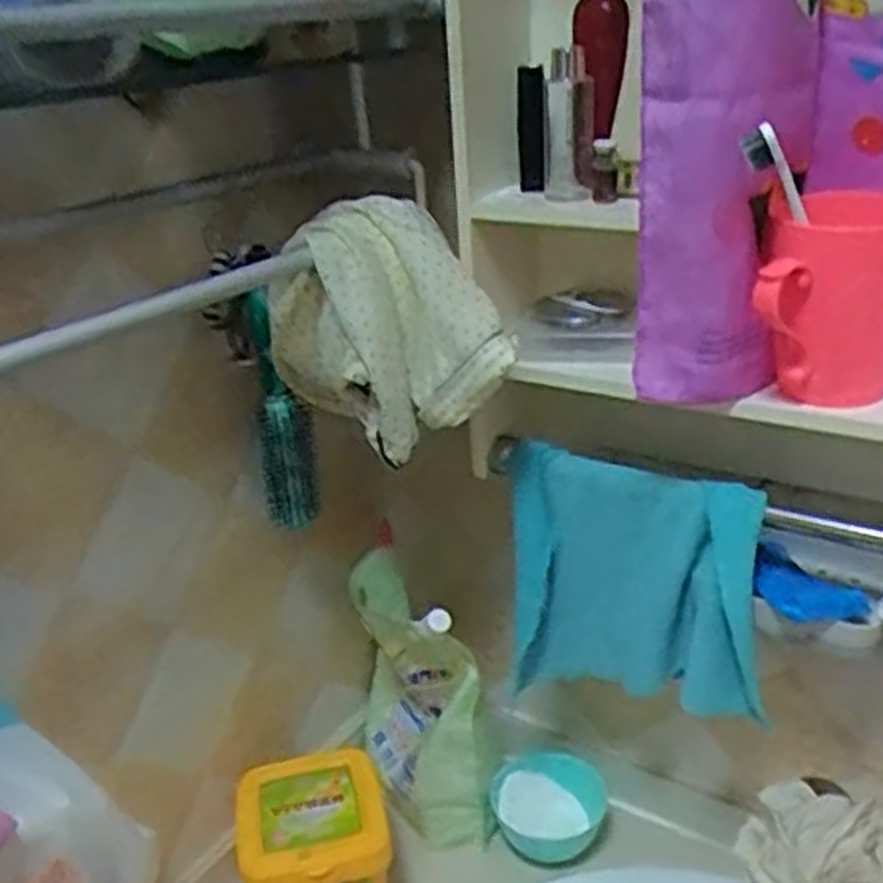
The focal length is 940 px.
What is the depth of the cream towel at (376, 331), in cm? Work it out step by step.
Opposite edges: (310, 219), (456, 427)
True span ≈ 16.7 cm
Span in the image = √((456 - 310)² + (427 - 219)²) = 254 px
Depth = focal length · true span / span in the image = 940 · 16.7 / 254 = 61.8 cm
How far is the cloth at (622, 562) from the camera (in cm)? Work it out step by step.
Opposite edges: (520, 442), (763, 719)
True span ≈ 26.2 cm
Span in the image = √((763 - 520)² + (719 - 442)²) = 368 px
Depth = focal length · true span / span in the image = 940 · 26.2 / 368 = 66.9 cm
